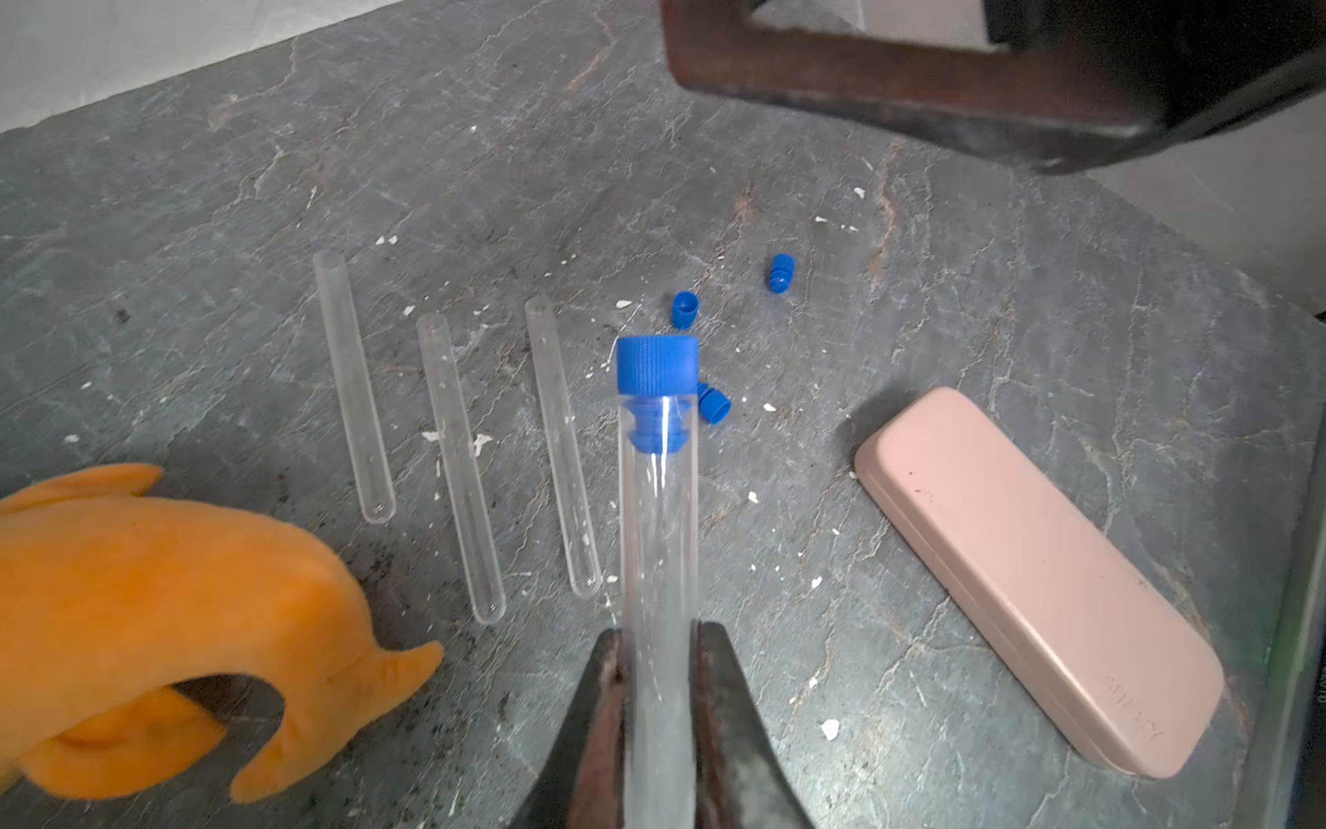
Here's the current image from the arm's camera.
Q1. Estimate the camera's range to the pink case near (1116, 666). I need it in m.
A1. Somewhere near 0.197 m.

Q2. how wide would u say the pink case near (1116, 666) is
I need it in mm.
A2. About 72 mm.

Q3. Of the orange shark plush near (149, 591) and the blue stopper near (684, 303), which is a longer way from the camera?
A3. My answer is the blue stopper.

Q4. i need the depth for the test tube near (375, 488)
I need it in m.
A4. About 0.215 m.

